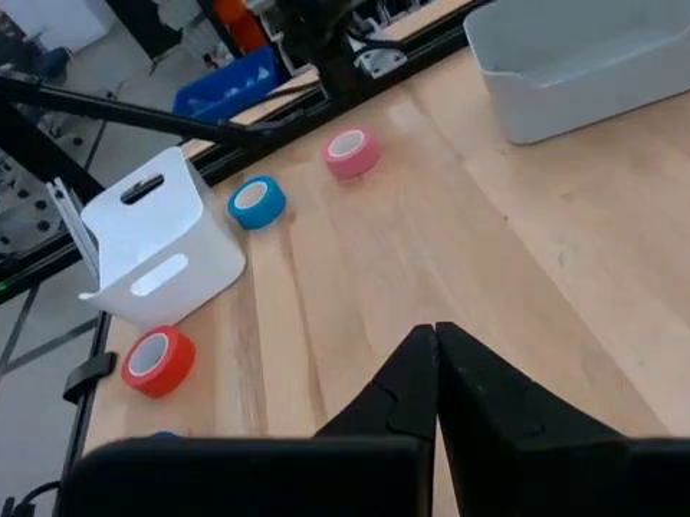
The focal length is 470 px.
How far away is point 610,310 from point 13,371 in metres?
2.605

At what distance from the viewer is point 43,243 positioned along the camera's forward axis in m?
0.723

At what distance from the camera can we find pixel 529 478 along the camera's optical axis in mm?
50

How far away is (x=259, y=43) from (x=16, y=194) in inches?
80.67

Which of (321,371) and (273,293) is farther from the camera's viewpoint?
(273,293)

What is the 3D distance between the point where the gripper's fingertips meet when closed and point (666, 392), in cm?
21.4

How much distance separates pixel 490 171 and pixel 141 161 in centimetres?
316.6

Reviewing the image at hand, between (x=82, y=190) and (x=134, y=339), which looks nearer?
(x=134, y=339)

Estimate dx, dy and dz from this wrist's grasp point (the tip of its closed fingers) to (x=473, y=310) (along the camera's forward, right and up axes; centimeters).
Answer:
(22.5, 7.4, -1.9)

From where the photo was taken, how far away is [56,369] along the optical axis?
2.080 metres

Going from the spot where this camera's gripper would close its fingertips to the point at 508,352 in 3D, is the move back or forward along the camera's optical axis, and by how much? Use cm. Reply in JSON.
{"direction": "forward", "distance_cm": 19.2}

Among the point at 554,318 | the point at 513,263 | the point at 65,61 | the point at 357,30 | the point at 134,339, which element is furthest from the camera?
the point at 65,61

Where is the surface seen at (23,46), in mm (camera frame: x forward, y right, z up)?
(4166, -2695, 1790)

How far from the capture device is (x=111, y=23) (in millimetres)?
4408

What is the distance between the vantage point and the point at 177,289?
0.452m

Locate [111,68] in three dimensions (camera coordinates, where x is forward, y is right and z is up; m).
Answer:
(4.304, -2.055, 1.688)

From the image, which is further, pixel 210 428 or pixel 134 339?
pixel 134 339

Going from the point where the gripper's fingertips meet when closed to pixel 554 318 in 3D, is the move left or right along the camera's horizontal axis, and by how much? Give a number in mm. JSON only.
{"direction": "right", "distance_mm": 120}

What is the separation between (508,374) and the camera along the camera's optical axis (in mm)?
74

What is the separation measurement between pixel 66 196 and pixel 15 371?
207.7cm

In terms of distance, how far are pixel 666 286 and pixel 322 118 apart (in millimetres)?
454

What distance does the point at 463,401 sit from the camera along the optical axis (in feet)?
0.246

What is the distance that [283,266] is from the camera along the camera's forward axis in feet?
1.528

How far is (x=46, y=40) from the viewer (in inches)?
168.80

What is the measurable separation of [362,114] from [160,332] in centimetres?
34.8

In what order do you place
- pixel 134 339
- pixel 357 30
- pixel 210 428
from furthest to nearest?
pixel 357 30 → pixel 134 339 → pixel 210 428

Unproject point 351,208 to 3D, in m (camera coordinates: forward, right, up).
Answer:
(0.476, 0.008, 0.051)
